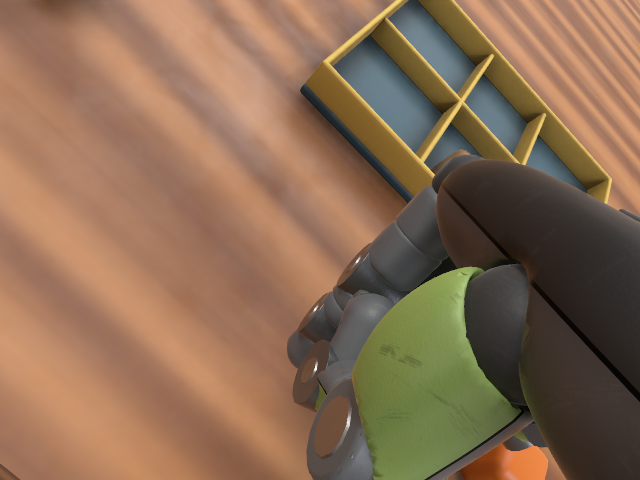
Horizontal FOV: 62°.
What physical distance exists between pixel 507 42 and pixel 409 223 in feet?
1.128

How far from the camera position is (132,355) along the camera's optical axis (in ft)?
0.561

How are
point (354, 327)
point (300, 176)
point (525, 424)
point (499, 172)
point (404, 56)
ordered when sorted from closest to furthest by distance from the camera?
1. point (525, 424)
2. point (499, 172)
3. point (354, 327)
4. point (300, 176)
5. point (404, 56)

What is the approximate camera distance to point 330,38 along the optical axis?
297mm

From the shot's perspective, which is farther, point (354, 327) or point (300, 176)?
point (300, 176)

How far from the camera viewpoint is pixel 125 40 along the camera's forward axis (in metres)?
0.219

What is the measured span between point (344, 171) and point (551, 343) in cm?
19.4

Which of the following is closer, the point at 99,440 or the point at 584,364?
the point at 584,364

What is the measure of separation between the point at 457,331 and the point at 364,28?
0.745 feet

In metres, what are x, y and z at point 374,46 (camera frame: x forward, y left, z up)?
(0.307, -0.032, 0.112)

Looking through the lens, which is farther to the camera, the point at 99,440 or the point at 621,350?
the point at 99,440

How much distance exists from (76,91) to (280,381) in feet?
0.435

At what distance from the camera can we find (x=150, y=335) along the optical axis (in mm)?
177

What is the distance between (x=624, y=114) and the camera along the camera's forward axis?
19.73 inches

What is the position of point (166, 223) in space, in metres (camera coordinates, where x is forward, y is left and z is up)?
(0.196, 0.057, 0.006)

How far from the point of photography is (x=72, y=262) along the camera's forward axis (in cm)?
17.2

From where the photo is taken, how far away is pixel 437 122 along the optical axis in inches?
12.09

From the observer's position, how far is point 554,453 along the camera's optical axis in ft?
0.238

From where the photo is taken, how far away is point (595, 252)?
0.255 ft

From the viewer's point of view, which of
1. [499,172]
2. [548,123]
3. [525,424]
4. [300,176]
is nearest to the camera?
[525,424]

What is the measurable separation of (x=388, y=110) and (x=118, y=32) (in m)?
0.141

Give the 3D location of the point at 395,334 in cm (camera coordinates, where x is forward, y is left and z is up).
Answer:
(9.5, -1.4, -1.7)
